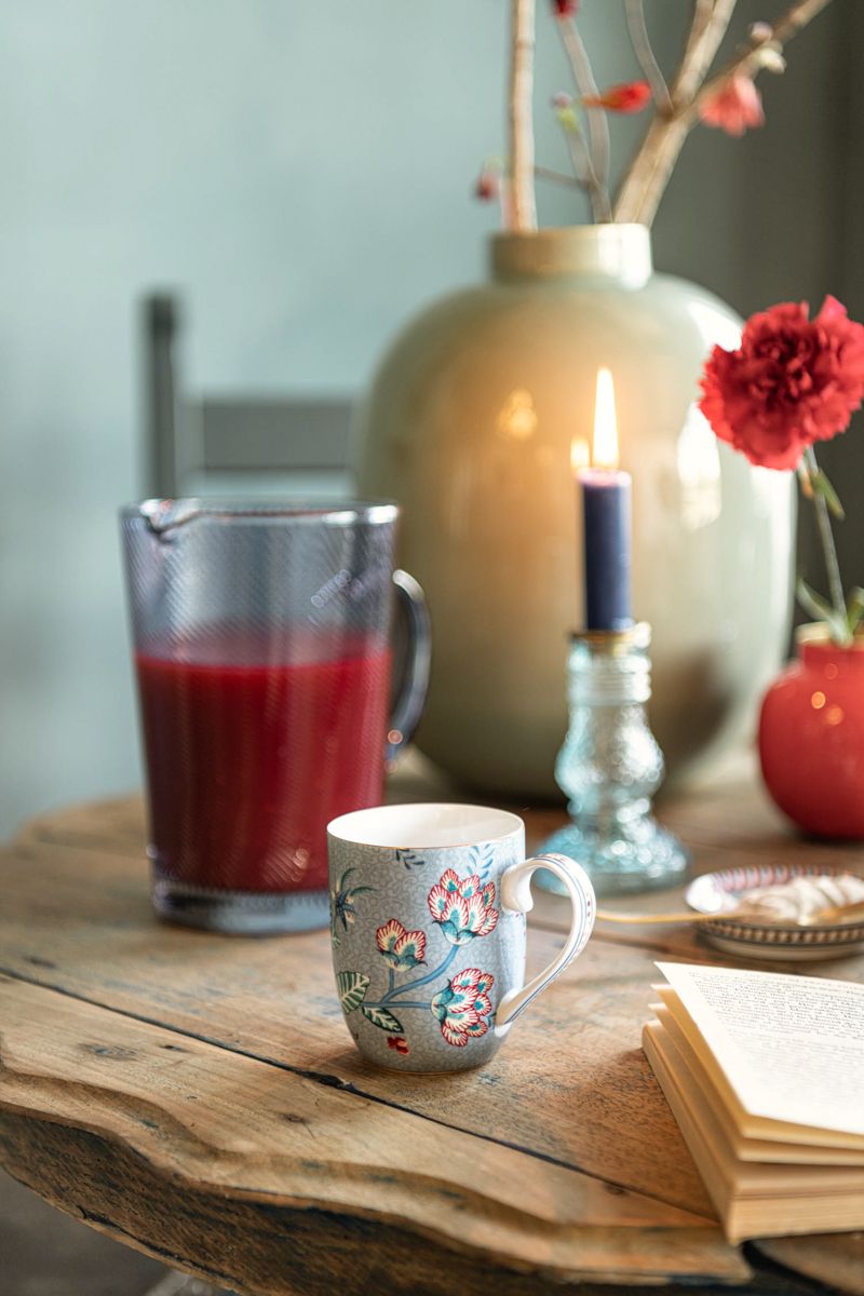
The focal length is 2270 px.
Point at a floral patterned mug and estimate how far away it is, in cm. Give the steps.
Pixel: (436, 929)
Opposite edges: (427, 1069), (447, 805)
Size in pixels = sqrt((447 - 427)**2 + (1069 - 805)**2) = 265 px
True size ~ 10.2 cm
Distance = focal length * true size / size in pixels = 2270 * 10.2 / 265 = 87.4 cm
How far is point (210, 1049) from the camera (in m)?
0.920
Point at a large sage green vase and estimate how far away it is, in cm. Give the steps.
Pixel: (525, 504)
Opposite edges: (528, 235), (673, 772)
Size in pixels = sqrt((673 - 528)**2 + (772 - 235)**2) = 556 px
True size ~ 29.5 cm
Distance = focal length * true size / size in pixels = 2270 * 29.5 / 556 = 120.4 cm
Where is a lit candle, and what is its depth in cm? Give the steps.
Pixel: (604, 517)
Opposite edges: (602, 369), (609, 629)
Size in pixels = sqrt((609 - 602)**2 + (629 - 369)**2) = 260 px
True size ~ 12.3 cm
Distance = focal length * true size / size in pixels = 2270 * 12.3 / 260 = 107.4 cm
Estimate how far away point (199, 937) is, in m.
1.051
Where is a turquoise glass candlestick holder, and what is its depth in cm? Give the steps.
Pixel: (612, 770)
Opposite edges: (605, 630), (621, 892)
Size in pixels = sqrt((621 - 605)**2 + (892 - 630)**2) = 262 px
True size ~ 12.8 cm
Distance = focal length * true size / size in pixels = 2270 * 12.8 / 262 = 110.9 cm
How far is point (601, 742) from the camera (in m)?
1.107
